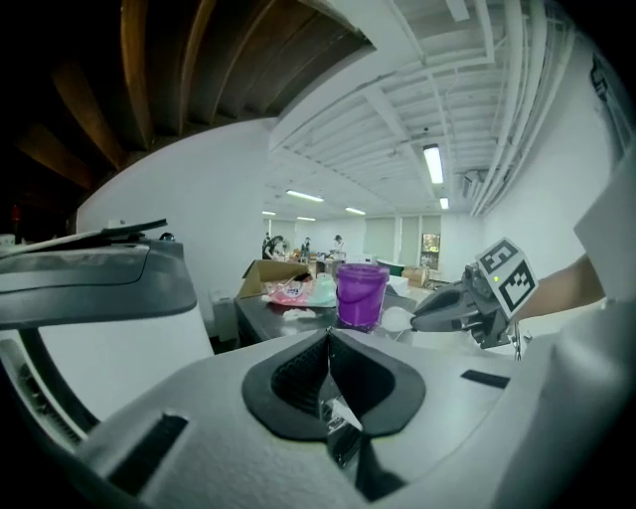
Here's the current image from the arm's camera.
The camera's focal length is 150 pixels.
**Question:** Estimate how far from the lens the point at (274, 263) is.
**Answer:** 3.8 ft

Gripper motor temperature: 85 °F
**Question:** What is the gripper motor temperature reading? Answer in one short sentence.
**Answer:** The gripper motor temperature reads 85 °F.

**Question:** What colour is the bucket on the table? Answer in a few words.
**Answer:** Bright purple

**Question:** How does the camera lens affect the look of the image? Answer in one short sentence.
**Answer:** The wide fisheye lens makes straight lines look curved and leaves the corners dark.

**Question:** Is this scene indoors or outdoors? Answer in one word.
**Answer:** Indoors

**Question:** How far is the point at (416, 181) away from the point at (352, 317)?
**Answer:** 11.8 ft

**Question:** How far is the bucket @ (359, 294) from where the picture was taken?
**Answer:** 1.3 ft

